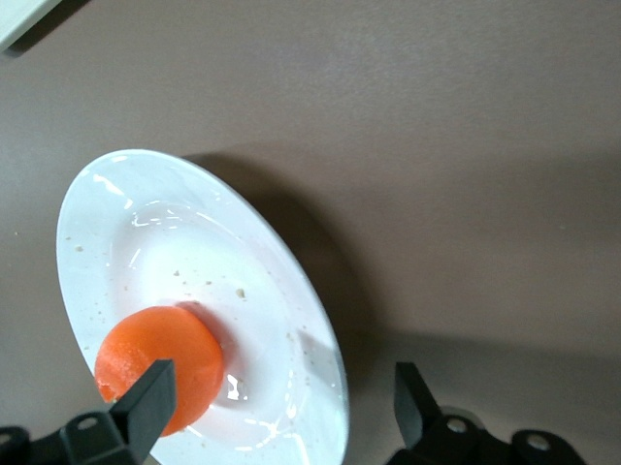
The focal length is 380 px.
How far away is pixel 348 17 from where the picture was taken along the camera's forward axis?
148 millimetres

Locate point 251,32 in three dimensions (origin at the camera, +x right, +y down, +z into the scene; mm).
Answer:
(-28, -93, 171)

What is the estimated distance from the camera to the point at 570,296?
0.137 meters

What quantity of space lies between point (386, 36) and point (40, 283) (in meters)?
0.384

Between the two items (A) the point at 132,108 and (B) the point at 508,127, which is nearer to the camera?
(B) the point at 508,127

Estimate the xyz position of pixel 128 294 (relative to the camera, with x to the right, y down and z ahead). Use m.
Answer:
(-0.132, 0.044, 0.267)

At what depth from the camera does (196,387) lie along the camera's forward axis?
215 mm

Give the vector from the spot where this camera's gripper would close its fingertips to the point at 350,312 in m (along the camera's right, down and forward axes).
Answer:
(0.030, -0.021, 0.024)

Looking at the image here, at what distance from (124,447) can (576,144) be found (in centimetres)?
16.0

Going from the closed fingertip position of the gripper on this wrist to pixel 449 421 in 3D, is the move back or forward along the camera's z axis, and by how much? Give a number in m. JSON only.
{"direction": "back", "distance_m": 0.058}

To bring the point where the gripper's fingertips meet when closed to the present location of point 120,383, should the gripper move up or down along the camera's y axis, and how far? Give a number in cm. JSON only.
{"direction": "down", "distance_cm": 2.1}

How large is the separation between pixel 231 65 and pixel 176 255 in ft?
0.399

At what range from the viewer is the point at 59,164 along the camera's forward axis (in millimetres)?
282

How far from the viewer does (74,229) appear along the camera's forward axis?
24.2cm

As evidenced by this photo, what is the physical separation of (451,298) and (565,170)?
0.213ft

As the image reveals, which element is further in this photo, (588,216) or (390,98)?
(390,98)

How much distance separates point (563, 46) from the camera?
11.8 centimetres

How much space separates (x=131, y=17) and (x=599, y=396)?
283 millimetres

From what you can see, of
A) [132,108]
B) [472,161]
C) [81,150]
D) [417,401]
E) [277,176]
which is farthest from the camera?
[81,150]

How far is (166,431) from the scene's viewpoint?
204 mm

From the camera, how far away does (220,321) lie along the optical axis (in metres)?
0.236

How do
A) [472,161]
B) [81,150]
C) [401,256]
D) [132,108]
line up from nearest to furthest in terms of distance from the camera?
[472,161] < [401,256] < [132,108] < [81,150]

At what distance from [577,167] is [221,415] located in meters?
0.249

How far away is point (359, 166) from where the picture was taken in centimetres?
16.4

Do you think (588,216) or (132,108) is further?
(132,108)

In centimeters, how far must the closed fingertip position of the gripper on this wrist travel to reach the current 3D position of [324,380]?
3.0

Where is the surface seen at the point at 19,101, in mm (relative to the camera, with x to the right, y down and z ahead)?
(-224, -102, 285)
